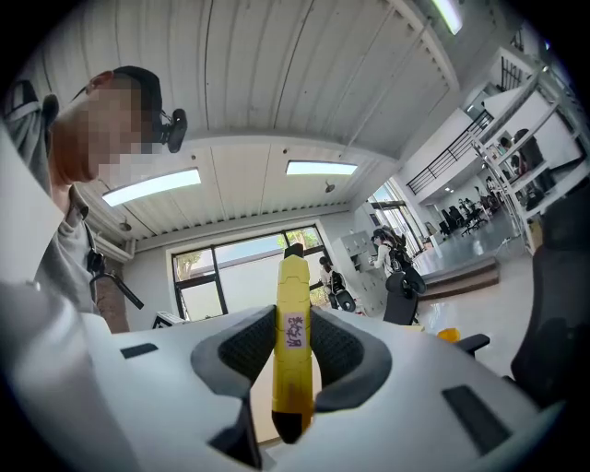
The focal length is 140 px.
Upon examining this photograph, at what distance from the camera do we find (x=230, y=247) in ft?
10.07

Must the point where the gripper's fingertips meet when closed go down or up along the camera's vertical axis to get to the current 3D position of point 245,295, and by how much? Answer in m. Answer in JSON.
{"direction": "down", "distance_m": 1.092}

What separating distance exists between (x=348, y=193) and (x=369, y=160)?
1.12 metres

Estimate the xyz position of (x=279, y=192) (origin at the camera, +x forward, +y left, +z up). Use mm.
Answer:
(2600, 226, 940)

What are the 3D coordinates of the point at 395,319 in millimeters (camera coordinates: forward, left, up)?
(843, -800, -601)

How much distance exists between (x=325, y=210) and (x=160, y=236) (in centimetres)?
399.1

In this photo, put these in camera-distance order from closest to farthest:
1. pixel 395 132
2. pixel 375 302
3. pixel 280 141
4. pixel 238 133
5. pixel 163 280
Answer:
pixel 238 133
pixel 280 141
pixel 395 132
pixel 163 280
pixel 375 302

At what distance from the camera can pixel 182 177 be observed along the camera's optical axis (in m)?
1.16

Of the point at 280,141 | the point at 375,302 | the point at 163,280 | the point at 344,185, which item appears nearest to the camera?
the point at 280,141

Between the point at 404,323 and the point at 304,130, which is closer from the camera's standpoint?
the point at 404,323

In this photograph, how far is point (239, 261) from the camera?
3005mm

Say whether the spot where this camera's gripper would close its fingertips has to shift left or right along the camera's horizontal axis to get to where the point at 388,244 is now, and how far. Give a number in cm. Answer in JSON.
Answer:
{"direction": "right", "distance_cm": 152.0}

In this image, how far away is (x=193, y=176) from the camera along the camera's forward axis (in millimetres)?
1219

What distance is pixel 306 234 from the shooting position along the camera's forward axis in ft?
12.42

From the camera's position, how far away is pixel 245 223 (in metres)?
2.93

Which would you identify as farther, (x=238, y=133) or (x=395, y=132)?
(x=395, y=132)

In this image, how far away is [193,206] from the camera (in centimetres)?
204.8

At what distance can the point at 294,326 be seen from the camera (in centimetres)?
9.7

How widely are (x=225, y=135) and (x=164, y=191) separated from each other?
1.26 metres

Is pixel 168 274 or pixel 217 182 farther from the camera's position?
pixel 168 274

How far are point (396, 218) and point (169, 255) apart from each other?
7.63 meters

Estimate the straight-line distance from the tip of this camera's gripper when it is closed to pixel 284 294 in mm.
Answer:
10

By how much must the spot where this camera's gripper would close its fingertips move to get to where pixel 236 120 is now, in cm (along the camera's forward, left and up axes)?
(105.2, 57.8, 133.8)

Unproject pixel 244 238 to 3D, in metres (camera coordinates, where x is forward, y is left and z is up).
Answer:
(3.207, 1.103, 0.065)

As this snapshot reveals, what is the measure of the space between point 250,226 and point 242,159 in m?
1.53

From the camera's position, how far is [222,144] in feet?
3.86

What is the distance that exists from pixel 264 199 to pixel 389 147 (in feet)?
9.00
